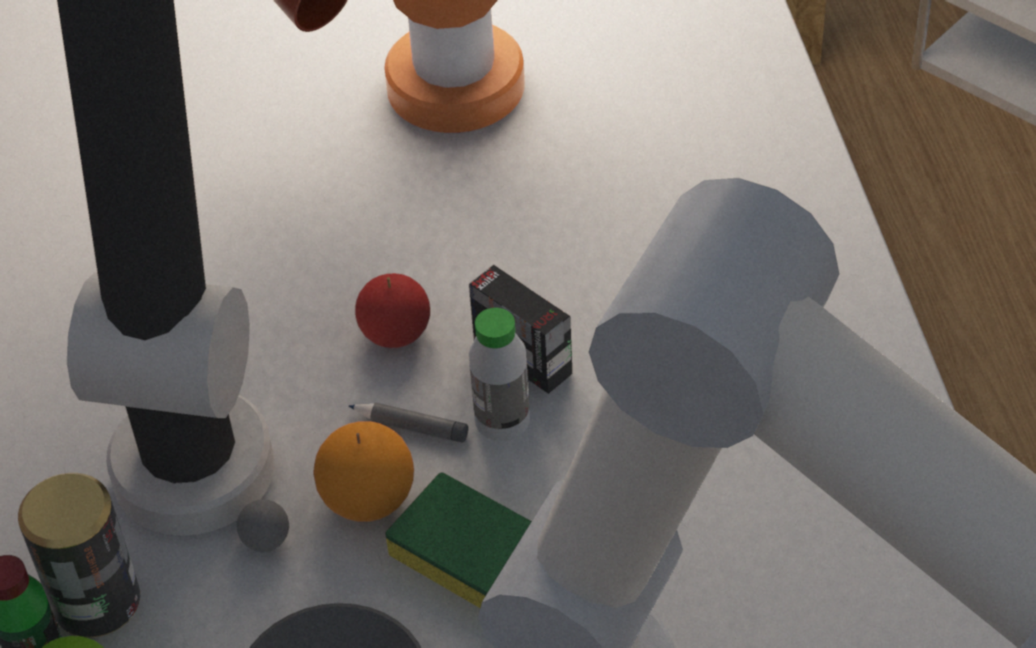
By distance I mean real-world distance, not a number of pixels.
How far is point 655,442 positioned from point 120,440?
58.8 cm

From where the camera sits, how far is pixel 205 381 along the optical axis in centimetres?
142.9

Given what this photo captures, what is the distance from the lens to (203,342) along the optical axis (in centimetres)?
142.6

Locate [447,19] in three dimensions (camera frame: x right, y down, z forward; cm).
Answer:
(-6.1, -26.4, 175.4)

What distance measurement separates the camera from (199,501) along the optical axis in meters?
1.53

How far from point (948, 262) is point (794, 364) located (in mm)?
1544

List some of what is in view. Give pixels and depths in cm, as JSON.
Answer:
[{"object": "can", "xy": [79, 554], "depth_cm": 141.7}, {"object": "box", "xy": [530, 325], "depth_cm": 158.7}]

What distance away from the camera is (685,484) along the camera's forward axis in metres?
1.18

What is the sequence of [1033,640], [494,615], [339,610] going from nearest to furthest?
[1033,640]
[494,615]
[339,610]

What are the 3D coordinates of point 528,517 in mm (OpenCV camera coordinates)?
(8, 149, 1552)

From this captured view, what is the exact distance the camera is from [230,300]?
146.0cm

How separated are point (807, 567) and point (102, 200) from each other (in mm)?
582

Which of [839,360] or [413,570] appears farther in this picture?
[413,570]

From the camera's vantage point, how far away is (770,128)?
1830 mm

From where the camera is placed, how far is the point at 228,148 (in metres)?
1.84

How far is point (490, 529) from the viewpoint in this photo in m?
1.51

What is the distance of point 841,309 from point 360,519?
447mm

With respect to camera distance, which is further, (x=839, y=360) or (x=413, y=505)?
(x=413, y=505)
